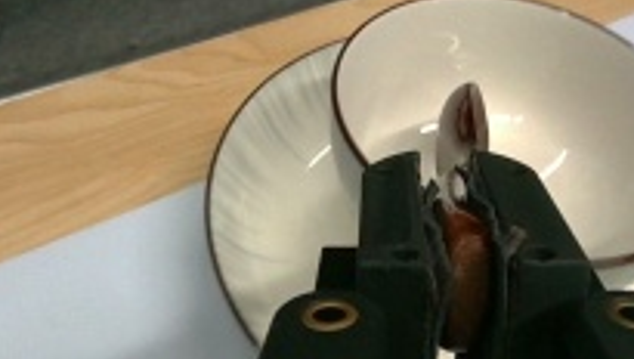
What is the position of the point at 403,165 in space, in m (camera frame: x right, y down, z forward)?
(0.015, -0.002, 0.112)

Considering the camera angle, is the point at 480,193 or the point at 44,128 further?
the point at 44,128

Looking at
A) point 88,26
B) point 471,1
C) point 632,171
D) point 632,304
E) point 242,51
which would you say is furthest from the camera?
point 88,26

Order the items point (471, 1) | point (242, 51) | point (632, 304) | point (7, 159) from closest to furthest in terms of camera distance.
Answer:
point (632, 304) < point (471, 1) < point (7, 159) < point (242, 51)

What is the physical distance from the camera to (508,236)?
0.084 meters

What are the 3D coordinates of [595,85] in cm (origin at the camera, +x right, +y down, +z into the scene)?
(9.6, -3.3, 22.3)

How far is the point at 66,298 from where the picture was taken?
227mm

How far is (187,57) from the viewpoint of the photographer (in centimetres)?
33.5

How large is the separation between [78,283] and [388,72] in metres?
0.125

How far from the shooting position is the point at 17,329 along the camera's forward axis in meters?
0.219

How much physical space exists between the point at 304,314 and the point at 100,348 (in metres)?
0.161

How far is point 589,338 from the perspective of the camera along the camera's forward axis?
0.068 meters

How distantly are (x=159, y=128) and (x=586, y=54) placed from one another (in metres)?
0.182

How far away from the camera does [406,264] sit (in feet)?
0.262

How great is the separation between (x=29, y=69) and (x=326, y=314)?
1.227 m

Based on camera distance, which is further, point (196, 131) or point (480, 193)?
point (196, 131)

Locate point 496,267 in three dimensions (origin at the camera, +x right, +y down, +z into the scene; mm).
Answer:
(23, 11, 83)

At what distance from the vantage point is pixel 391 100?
0.223 meters

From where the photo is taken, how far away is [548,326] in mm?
79

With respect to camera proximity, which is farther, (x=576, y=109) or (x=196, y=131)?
(x=196, y=131)

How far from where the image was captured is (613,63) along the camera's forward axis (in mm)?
219

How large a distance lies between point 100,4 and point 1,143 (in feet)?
3.579
